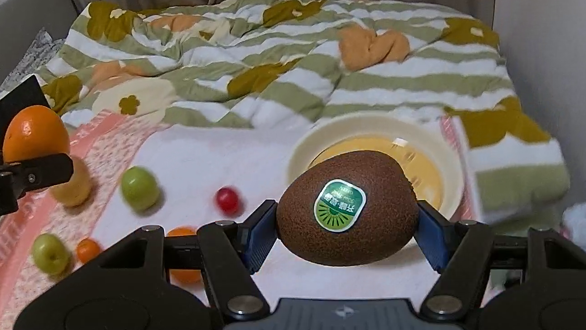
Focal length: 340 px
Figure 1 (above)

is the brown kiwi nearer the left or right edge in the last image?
right
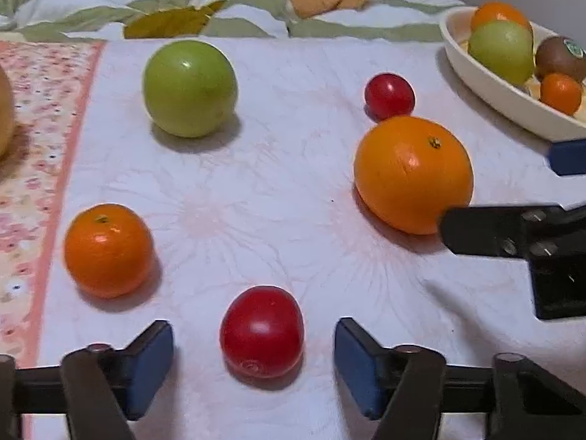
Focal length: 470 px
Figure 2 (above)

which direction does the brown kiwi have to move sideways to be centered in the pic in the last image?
left
